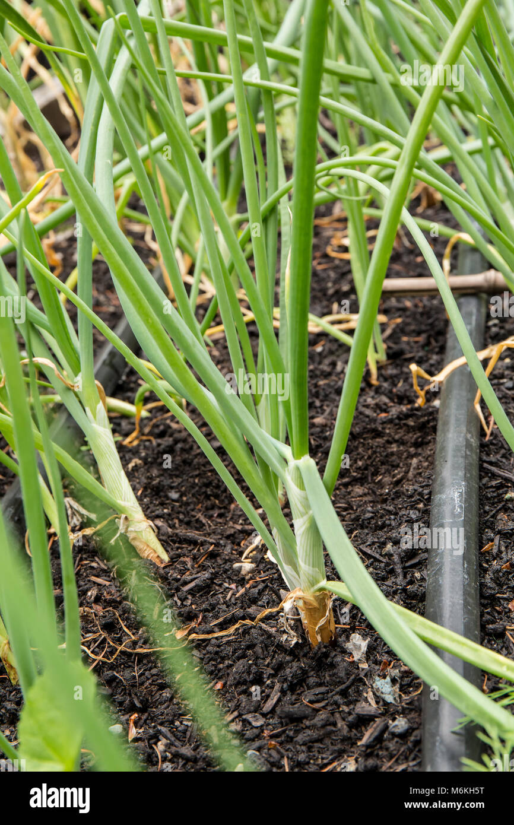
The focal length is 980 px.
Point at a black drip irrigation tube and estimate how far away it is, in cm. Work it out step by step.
Location: (456, 534)
Endpoints: (443, 769), (468, 249)
Apparent span = √((468 − 443)² + (769 − 249)²) = 521 px
Physical span ≈ 20.0 cm
Distance = focal length × physical span / apparent span = 980 × 20.0 / 521 = 37.6 cm
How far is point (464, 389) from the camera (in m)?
0.46
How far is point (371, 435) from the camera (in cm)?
49.0
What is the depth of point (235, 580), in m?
0.41
